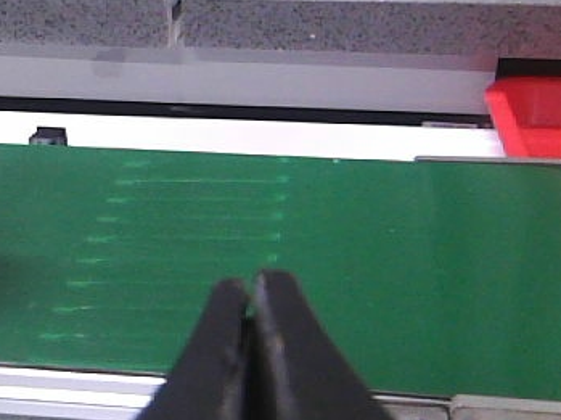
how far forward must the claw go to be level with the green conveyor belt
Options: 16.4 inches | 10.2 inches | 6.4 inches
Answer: 6.4 inches
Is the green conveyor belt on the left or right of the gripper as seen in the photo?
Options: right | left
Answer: right
